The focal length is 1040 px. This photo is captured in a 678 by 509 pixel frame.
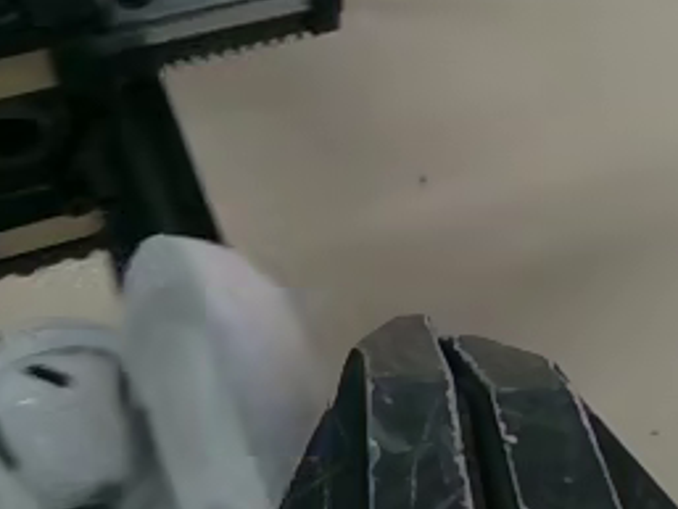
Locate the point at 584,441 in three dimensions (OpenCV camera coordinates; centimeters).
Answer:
(1.8, 1.3, 7.3)

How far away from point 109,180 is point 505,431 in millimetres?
86

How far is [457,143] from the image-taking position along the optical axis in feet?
0.881

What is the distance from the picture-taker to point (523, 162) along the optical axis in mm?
265

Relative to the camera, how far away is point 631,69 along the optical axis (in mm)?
277

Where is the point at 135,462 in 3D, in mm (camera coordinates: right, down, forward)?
(-20, 20, 102)

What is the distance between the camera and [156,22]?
14.0cm

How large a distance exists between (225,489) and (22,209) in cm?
7.5

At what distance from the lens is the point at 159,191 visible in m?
0.140

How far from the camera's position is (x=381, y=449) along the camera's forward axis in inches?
2.86

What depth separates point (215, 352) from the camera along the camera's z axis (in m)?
0.097

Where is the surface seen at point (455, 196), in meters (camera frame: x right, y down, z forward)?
(0.030, -0.015, 0.261)

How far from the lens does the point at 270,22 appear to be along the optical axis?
14.9 cm

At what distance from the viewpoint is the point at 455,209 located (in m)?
0.260

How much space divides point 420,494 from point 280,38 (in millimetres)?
99
